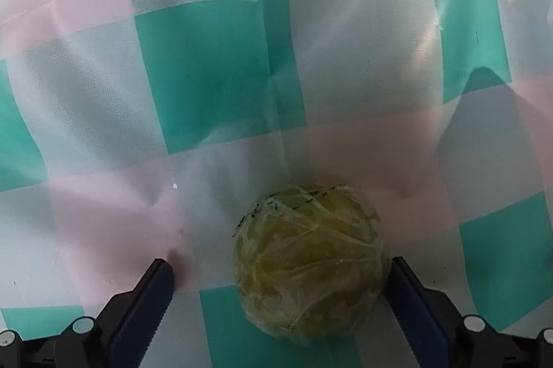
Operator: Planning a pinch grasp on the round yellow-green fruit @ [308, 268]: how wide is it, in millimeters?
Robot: approximately 52 millimeters
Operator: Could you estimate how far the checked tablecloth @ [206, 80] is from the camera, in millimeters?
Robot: approximately 102 millimeters
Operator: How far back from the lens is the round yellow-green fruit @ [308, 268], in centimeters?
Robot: approximately 8.9 centimeters
